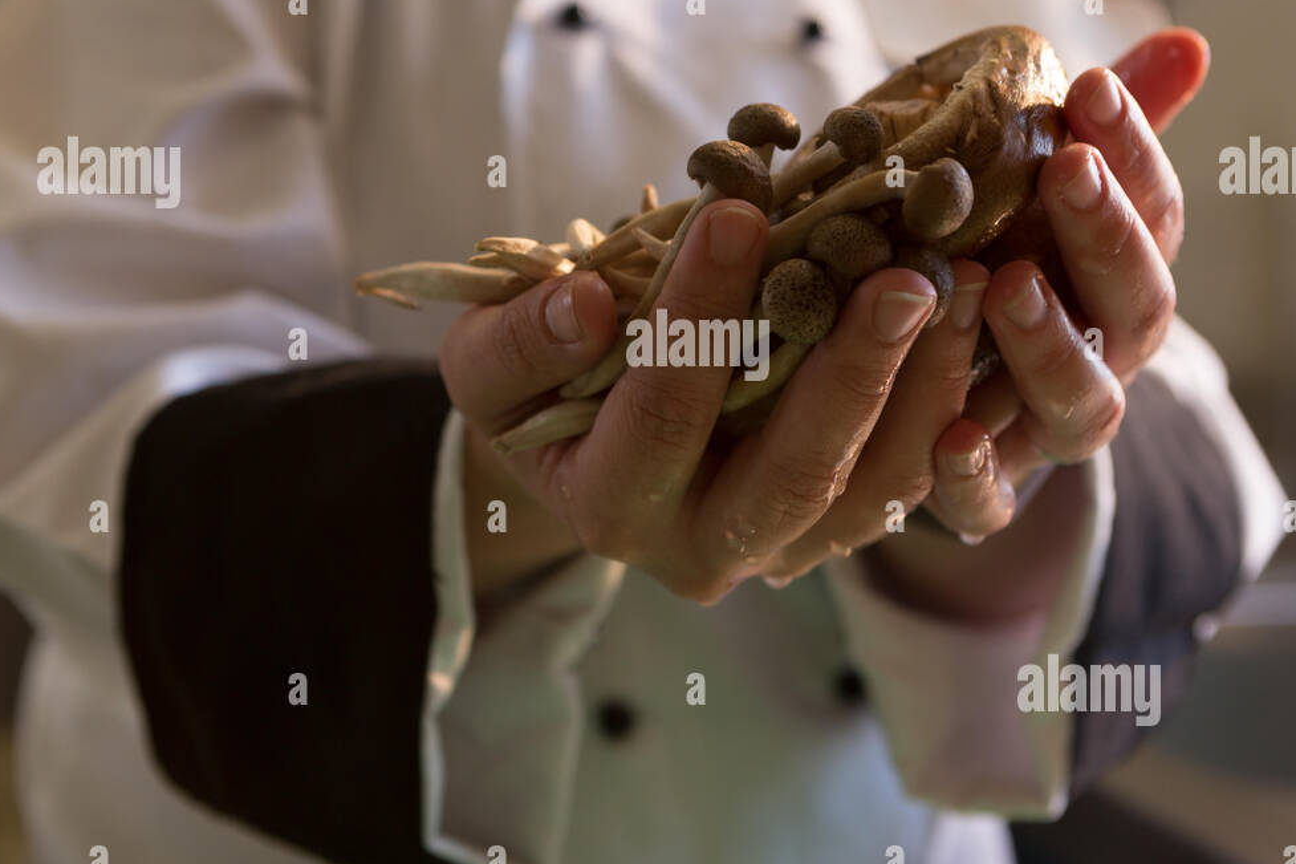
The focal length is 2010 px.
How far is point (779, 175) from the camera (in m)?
0.391
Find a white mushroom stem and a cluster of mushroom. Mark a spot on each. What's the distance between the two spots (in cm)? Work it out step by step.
White mushroom stem: at (640, 311), depth: about 39.8 cm
Cluster of mushroom: at (817, 213), depth: about 38.1 cm
Offset across the image: about 3.8 cm
Depth offset = 39.8 - 38.1 = 1.7 cm
Total distance = sqrt(offset across the image^2 + depth offset^2) = sqrt(3.8^2 + 1.7^2) = 4.2 cm
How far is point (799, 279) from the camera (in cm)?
37.5
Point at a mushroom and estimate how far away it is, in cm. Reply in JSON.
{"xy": [719, 185], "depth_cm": 38.0}
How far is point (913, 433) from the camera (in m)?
0.414
